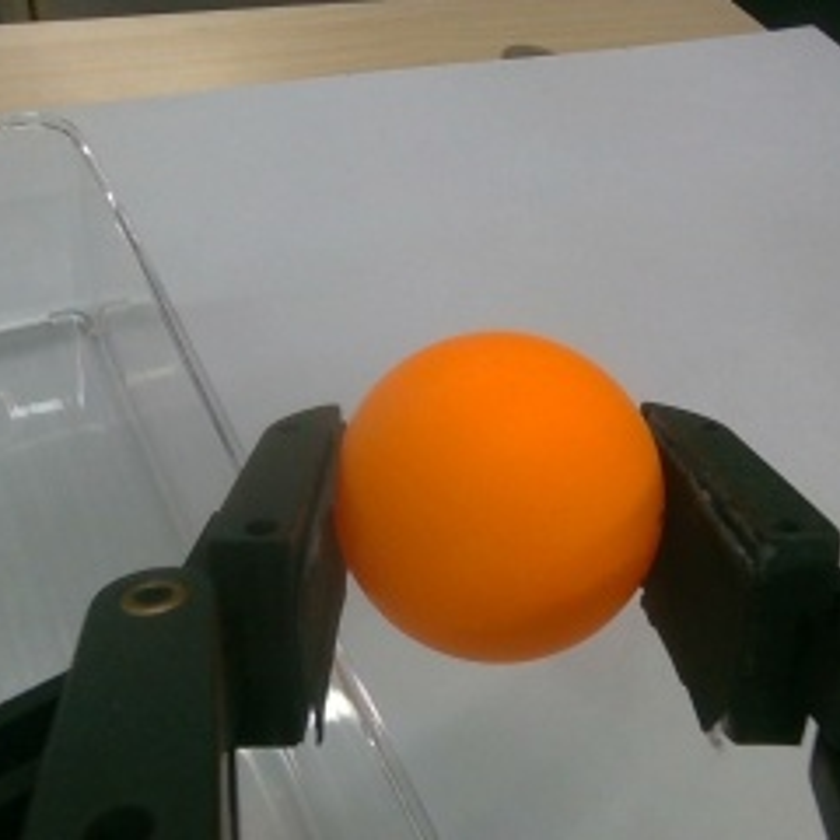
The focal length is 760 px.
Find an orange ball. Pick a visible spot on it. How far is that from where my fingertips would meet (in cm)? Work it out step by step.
Where the fingertips would meet: at (481, 470), depth ≈ 11.4 cm
Orange ball: at (502, 477), depth ≈ 6.8 cm
Ahead = object depth - fingertip depth = 6.8 - 11.4 = -4.6 cm
Right of the fingertips ≈ -0.2 cm
Down from the fingertips ≈ -0.2 cm
Straight-line distance = sqrt(ahead^2 + right^2 + down^2) = sqrt((-4.6)^2 + (-0.2)^2 + (-0.2)^2) = 4.6 cm
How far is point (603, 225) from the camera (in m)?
0.365
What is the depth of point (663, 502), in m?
0.080
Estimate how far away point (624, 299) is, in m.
0.336
